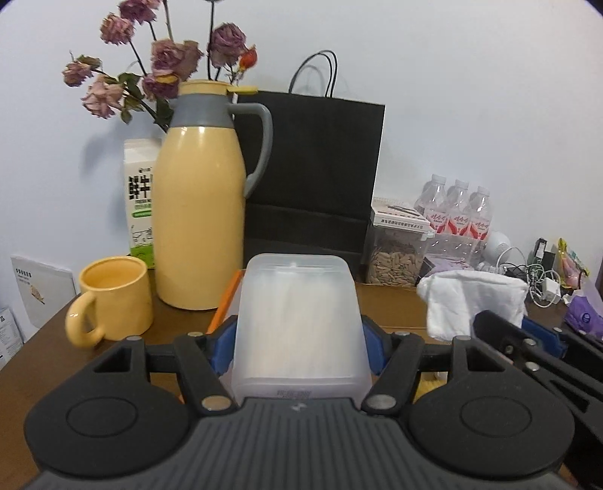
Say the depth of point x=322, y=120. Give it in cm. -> 43.2 cm
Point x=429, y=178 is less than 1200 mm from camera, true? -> yep
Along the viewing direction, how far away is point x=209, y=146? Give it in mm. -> 323 mm
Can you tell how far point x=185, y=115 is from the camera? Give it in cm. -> 31.1 cm
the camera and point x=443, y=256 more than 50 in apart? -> nope
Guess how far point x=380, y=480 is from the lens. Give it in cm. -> 3.6 cm
